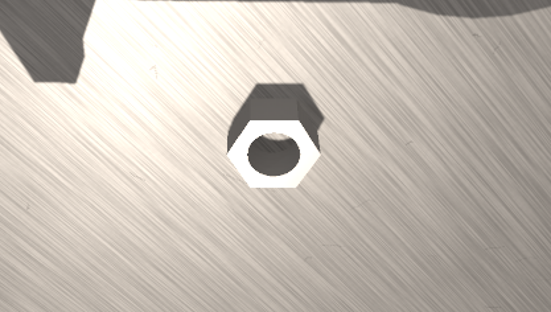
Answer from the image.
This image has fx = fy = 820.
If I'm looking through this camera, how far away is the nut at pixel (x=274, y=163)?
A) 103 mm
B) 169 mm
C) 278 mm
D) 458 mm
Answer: B
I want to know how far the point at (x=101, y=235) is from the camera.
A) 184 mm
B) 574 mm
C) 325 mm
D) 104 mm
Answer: A
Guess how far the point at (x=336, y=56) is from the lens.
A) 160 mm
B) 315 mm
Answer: A
